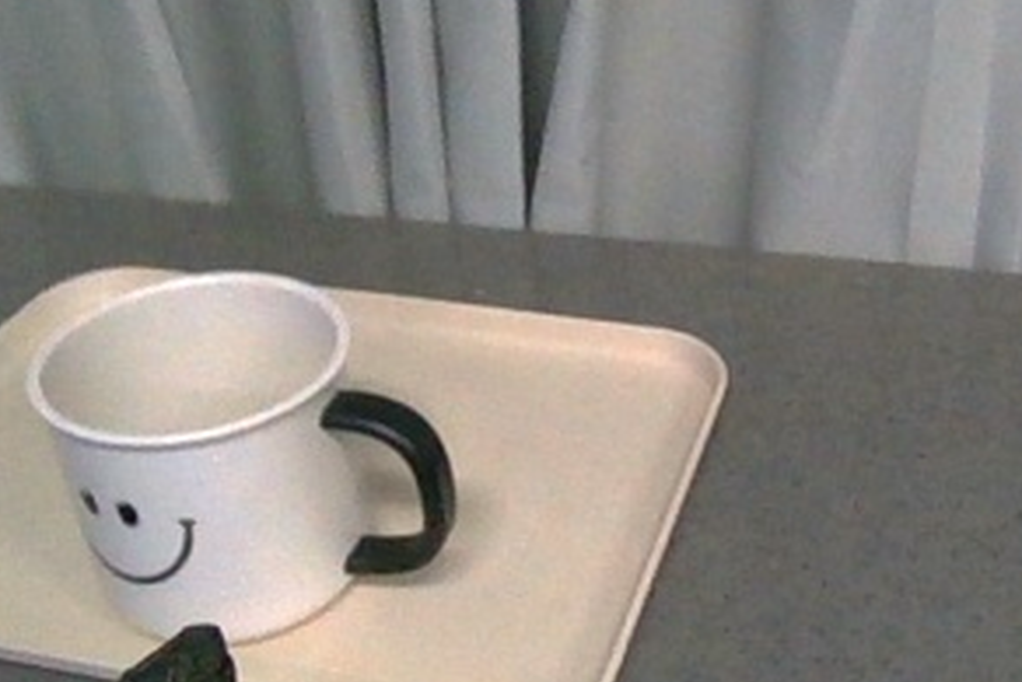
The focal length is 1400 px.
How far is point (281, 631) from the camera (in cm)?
44.7
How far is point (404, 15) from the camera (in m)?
0.640
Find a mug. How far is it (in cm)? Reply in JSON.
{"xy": [180, 494], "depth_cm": 40.2}
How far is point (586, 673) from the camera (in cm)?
43.5
